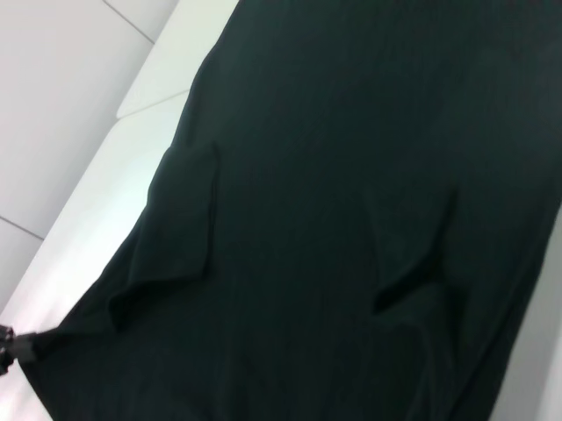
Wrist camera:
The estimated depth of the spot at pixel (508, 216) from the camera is 26 cm.
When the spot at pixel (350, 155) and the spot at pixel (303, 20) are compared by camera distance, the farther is the spot at pixel (303, 20).
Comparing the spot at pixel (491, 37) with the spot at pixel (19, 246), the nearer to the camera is the spot at pixel (491, 37).
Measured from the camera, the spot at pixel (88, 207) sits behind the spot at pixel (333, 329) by 42 cm.
